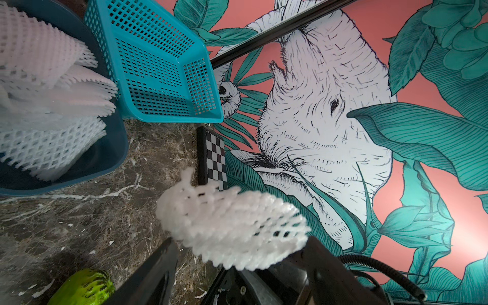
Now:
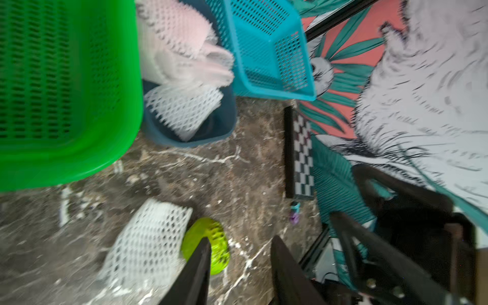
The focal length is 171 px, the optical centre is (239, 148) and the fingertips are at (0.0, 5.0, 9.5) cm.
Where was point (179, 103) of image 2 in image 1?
[35, 136]
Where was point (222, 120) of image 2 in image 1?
[111, 149]
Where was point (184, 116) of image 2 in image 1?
[45, 151]
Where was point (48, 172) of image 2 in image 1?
out of view
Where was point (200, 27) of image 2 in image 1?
[63, 51]
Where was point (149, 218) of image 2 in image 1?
out of view
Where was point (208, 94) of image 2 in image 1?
[82, 125]
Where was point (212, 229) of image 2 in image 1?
[89, 284]
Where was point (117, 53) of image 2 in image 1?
out of view
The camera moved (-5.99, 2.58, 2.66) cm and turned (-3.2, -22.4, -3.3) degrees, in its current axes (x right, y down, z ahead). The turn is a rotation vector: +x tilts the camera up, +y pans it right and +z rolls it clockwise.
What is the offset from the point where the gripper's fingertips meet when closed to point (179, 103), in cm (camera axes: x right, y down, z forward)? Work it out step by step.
In image 1: (35, 136)
Lens distortion: small
Corrected for the turn = (35, 136) rotated by (3.2, 22.4, 3.3) degrees = (150, 124)
Disparity in x = 150 - 179 = -29 px
Pixels from centre = 150 - 239 = -89 px
Depth = (focal length · move right - pixels from centre · move ahead) / disparity = (171 · (-5.99) - (-89) · 2.66) / (-29) = (-1024.29 - (-236.74)) / (-29) = -787.55 / (-29) = 27.2 cm
Right of the camera ≈ -9.6 cm
Down from the camera ≈ -6.6 cm
From the fingertips = (right, down, depth) - fingertips = (-9.6, -6.6, 27.2) - (0.0, 5.0, 9.5) = (-9.6, -11.6, 17.7) cm
Between the fingers? no
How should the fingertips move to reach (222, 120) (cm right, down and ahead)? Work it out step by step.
In image 1: (111, 149)
Lens distortion: small
Corrected for the turn = (111, 149) rotated by (3.2, 22.4, 3.3) degrees = (195, 136)
Disparity in x = 195 - 222 = -27 px
Pixels from centre = 195 - 239 = -44 px
Depth = (focal length · move right - pixels from centre · move ahead) / disparity = (171 · (-5.99) - (-44) · 2.66) / (-27) = (-1024.29 - (-117.04)) / (-27) = -907.25 / (-27) = 33.6 cm
Right of the camera ≈ -3.4 cm
Down from the camera ≈ -5.0 cm
From the fingertips = (right, down, depth) - fingertips = (-3.4, -5.0, 33.6) - (0.0, 5.0, 9.5) = (-3.4, -10.0, 24.1) cm
Between the fingers? no
